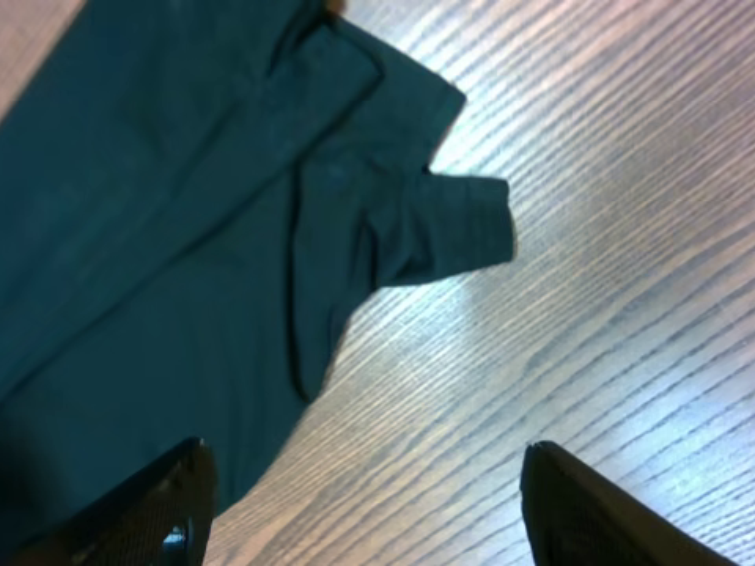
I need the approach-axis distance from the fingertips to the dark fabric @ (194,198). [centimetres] 21.2 cm
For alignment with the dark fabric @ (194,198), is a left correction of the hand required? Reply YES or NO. YES
